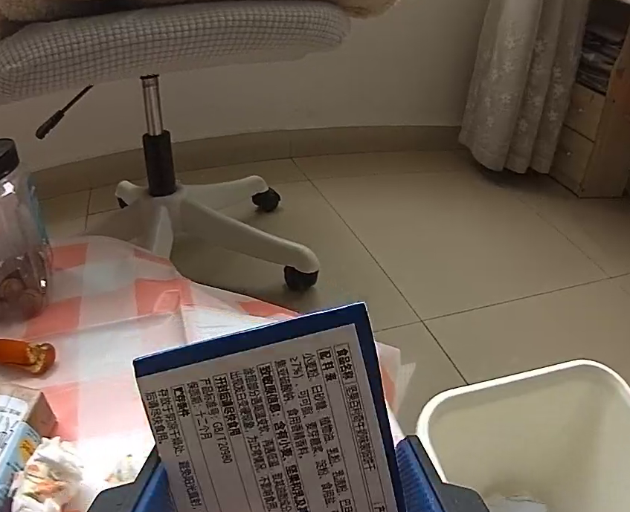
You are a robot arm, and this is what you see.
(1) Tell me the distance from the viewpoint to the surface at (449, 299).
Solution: around 86.6 cm
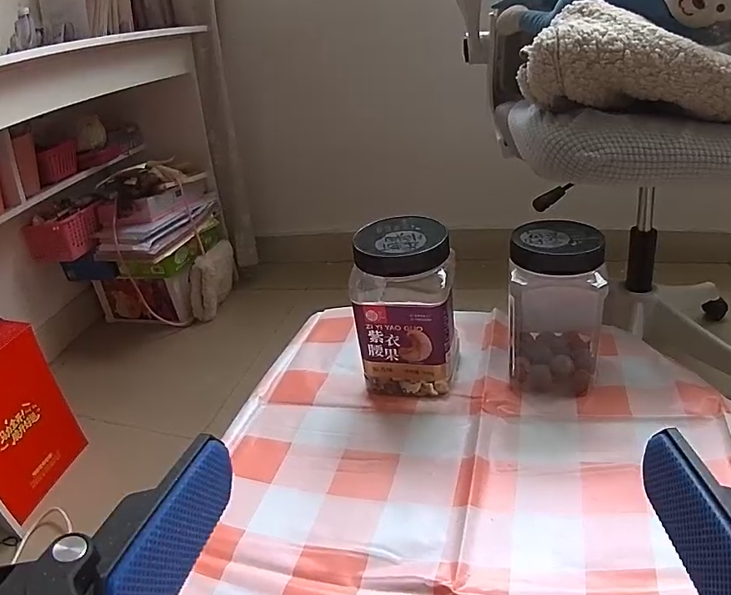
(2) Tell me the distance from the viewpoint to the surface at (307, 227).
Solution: around 150.7 cm
